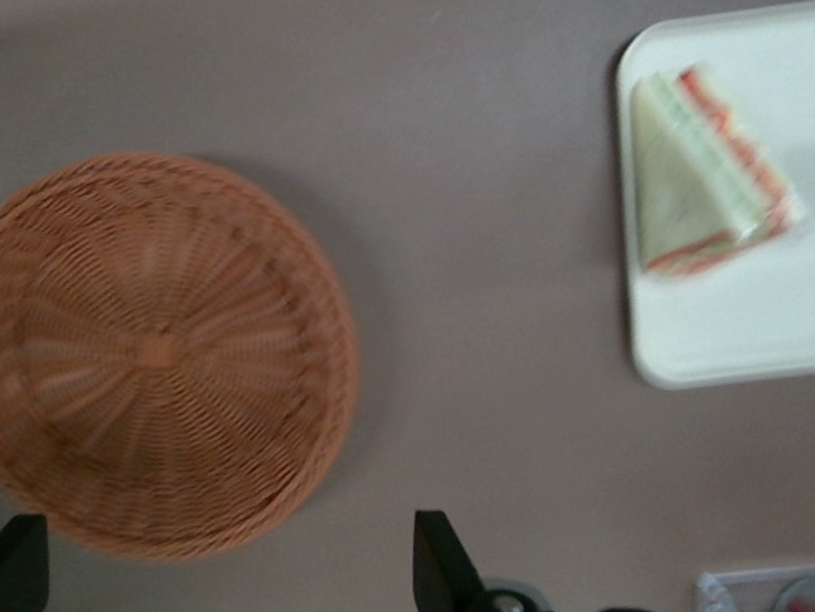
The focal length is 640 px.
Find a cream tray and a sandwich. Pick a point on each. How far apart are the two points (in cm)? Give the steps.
Cream tray: at (748, 321), depth ≈ 48.6 cm
Sandwich: at (706, 181), depth ≈ 40.8 cm
Difference in the image plane ≈ 12.5 cm
Depth difference = 48.6 − 40.8 = 7.8 cm
Distance = √(difference in the image plane² + depth difference²) = √(12.5² + 7.8²) = 14.7 cm
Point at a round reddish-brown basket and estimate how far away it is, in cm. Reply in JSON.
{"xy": [152, 354], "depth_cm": 48.6}
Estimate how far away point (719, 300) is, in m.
0.485
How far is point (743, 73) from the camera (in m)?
0.462
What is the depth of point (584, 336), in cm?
49.2
